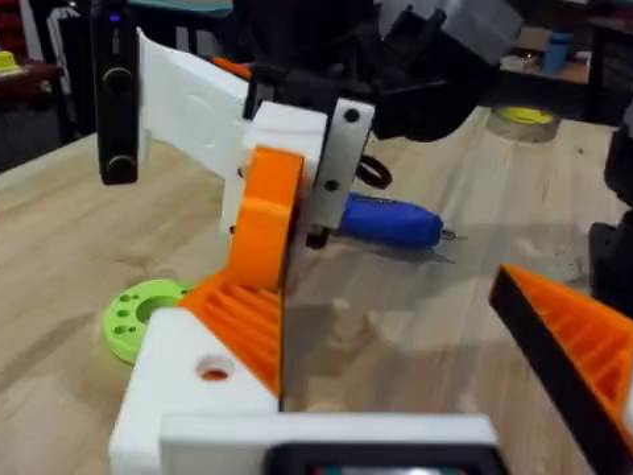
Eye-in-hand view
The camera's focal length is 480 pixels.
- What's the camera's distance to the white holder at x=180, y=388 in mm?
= 137
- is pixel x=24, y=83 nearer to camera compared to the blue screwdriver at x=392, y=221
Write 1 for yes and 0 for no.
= 0
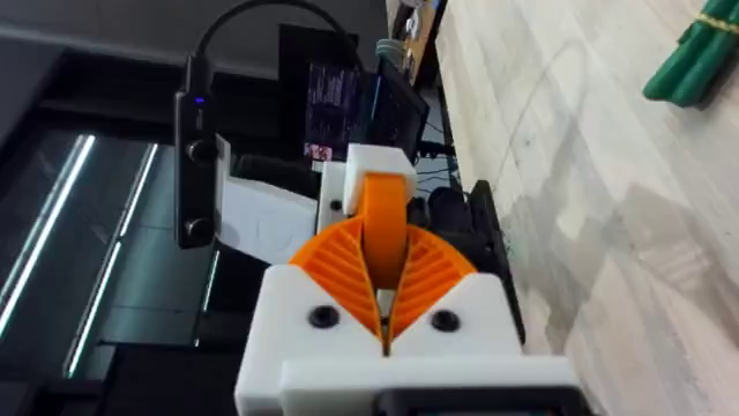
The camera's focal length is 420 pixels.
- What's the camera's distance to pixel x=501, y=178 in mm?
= 466
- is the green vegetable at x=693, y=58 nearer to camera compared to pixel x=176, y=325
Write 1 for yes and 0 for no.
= 1
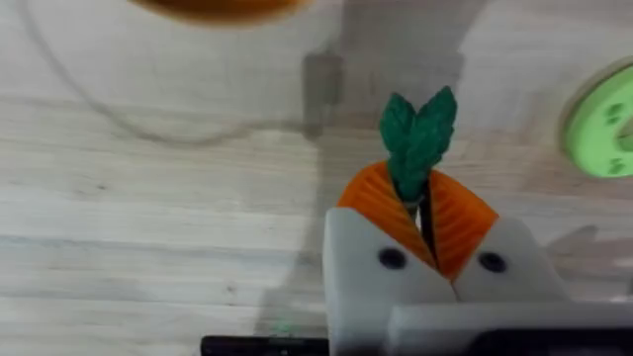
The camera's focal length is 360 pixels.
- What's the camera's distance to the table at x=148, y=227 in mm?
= 305
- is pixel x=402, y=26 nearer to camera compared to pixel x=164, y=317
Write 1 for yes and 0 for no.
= 1
